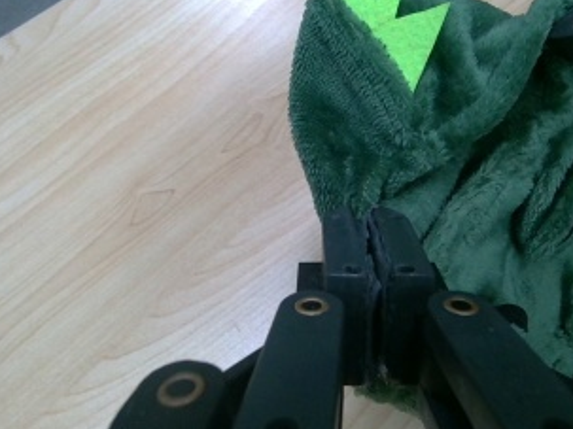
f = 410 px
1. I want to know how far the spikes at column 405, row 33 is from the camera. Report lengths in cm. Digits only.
10.0
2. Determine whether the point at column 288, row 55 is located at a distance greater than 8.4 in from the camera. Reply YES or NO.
YES
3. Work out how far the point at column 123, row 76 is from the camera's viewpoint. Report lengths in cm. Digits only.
29.1
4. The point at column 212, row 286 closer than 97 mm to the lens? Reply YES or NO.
NO
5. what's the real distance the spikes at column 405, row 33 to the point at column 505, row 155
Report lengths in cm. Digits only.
6.5
